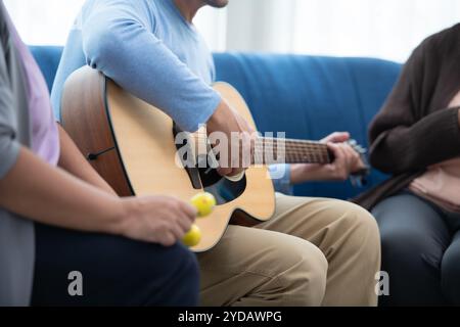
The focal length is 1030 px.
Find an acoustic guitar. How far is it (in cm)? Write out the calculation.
Pixel: (155, 154)
Opposite edges: (61, 109), (274, 193)
Span in pixels = sqrt((274 - 61)^2 + (193 - 109)^2) = 229 px
Real span: about 51.2 cm
Distance from the camera = focal length * real span / span in pixels = 1030 * 51.2 / 229 = 230.3 cm
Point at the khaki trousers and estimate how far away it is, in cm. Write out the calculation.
Pixel: (296, 257)
Opposite edges: (202, 273), (378, 244)
Span in pixels = sqrt((378 - 202)^2 + (273 - 244)^2) = 178 px
Real span: about 41.0 cm
Distance from the camera = focal length * real span / span in pixels = 1030 * 41.0 / 178 = 237.2 cm
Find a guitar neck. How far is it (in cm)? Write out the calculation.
Pixel: (290, 151)
Opposite edges: (255, 150), (331, 153)
Span in pixels = sqrt((331 - 255)^2 + (153 - 150)^2) = 76 px
Real span: about 21.2 cm
Distance from the camera = focal length * real span / span in pixels = 1030 * 21.2 / 76 = 287.3 cm
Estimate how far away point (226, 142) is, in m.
2.442
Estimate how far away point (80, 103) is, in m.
2.275
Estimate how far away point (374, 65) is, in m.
3.471
